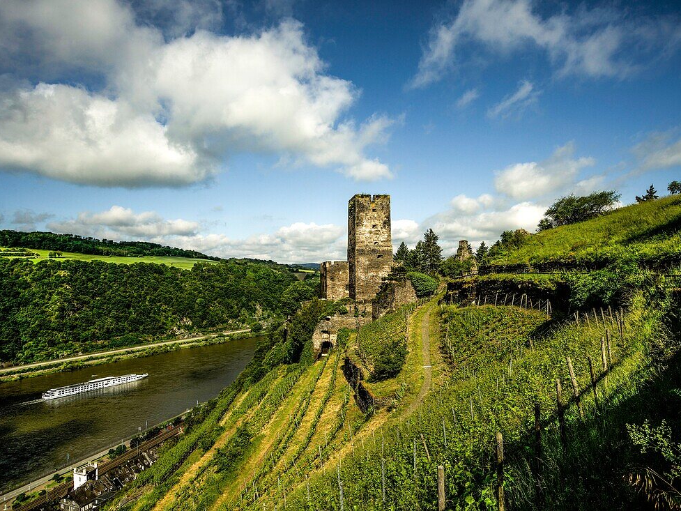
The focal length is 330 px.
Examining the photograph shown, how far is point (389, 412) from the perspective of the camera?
13684 millimetres

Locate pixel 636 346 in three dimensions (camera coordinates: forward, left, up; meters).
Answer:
(7.59, -6.88, -2.11)

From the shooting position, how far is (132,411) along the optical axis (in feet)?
126

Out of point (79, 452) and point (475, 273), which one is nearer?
point (475, 273)

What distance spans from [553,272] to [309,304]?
21.2 meters

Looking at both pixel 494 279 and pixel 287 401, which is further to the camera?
pixel 287 401

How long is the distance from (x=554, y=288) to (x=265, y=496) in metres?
15.2

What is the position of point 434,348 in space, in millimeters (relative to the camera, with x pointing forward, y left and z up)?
(18303, -5247, -5146)

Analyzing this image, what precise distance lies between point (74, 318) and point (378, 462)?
89672mm

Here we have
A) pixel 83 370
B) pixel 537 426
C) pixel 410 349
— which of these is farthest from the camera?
pixel 83 370

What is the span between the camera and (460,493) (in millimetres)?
6072

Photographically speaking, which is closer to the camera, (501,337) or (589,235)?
(501,337)

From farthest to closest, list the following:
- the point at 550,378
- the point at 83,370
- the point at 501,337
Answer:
1. the point at 83,370
2. the point at 501,337
3. the point at 550,378

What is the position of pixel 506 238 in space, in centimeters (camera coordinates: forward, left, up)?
(3993, -2019, 198)

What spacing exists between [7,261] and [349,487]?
10639 cm

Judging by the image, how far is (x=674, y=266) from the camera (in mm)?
10396

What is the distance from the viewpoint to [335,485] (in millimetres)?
10177

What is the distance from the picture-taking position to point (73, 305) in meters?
78.1

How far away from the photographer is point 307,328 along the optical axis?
93.5 feet

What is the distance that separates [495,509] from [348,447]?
966 cm

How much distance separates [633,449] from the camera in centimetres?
442

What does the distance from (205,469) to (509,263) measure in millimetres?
22926

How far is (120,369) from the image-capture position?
57.2m
